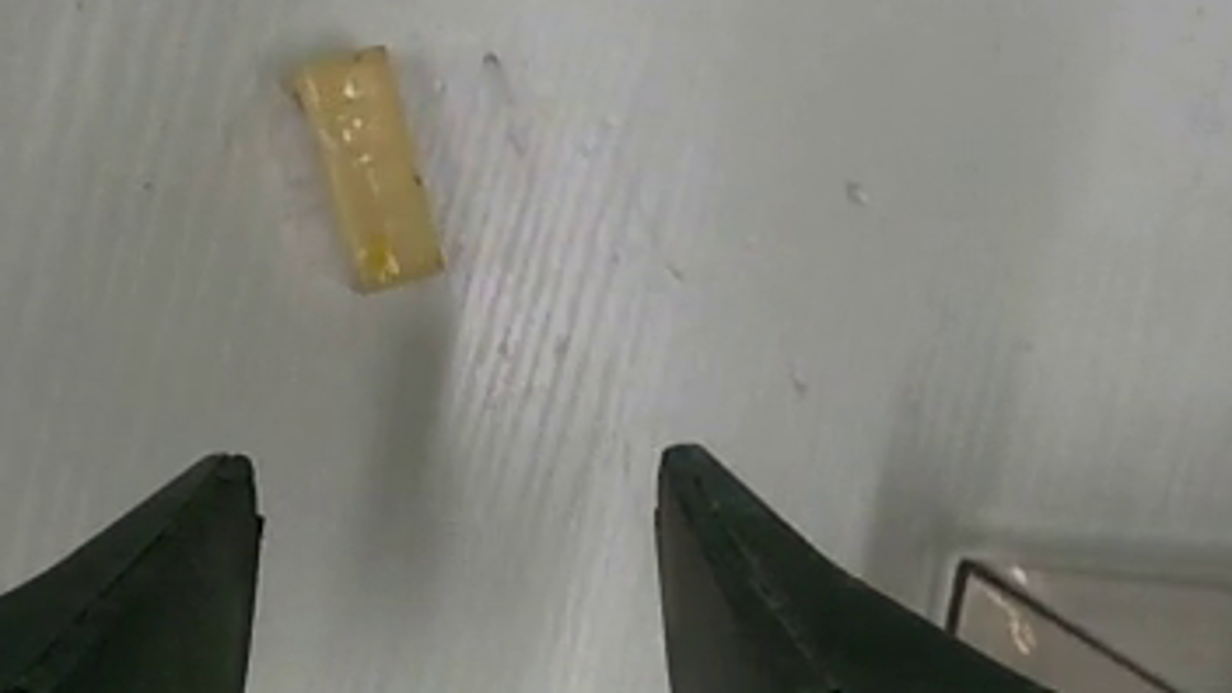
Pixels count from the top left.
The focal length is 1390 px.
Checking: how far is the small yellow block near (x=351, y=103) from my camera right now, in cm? 18.5
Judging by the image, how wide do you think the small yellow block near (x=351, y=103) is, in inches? 0.5
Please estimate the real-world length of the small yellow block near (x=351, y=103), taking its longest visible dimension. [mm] 30
